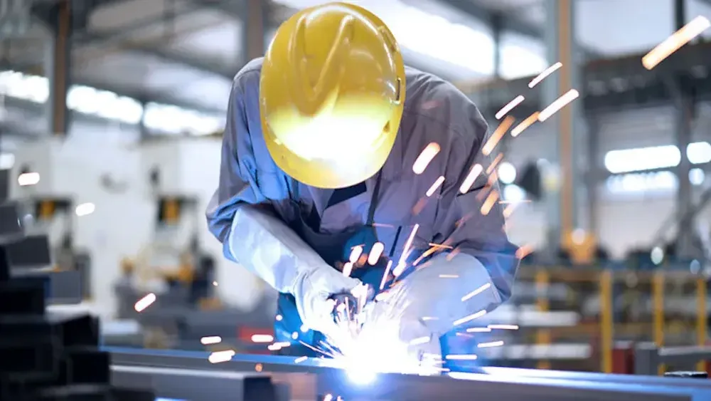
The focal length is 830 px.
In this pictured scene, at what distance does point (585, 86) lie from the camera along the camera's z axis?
36.4 feet

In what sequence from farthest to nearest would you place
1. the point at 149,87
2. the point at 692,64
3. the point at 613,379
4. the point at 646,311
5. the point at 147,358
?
the point at 149,87
the point at 692,64
the point at 646,311
the point at 147,358
the point at 613,379

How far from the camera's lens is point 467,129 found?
6.25 ft

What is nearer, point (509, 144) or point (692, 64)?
point (692, 64)

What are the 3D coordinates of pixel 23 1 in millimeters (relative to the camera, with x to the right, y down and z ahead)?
(-2866, -1710, 7168)

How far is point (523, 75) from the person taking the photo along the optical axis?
9.83 meters

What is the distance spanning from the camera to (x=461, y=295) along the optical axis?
5.97 feet

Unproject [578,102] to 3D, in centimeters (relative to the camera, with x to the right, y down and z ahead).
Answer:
(248, -109, 924)

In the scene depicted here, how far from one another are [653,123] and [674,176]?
1.07 metres

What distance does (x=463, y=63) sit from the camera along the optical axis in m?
12.6

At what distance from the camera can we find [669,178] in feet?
47.5

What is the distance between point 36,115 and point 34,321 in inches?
594

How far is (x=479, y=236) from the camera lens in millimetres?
1882

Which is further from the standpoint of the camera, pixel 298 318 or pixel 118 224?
pixel 118 224

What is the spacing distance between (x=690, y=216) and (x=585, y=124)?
5.52m

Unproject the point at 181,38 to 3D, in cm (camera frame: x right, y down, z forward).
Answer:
(-265, -246, 1266)

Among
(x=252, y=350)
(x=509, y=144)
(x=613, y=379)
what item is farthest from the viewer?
(x=509, y=144)

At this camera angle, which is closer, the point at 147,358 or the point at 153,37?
the point at 147,358

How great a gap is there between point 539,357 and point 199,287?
10.4 feet

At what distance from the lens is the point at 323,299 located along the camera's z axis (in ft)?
5.68

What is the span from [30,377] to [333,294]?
2.31 ft

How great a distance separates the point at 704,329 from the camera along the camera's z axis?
661cm

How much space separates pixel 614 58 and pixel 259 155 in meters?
8.85
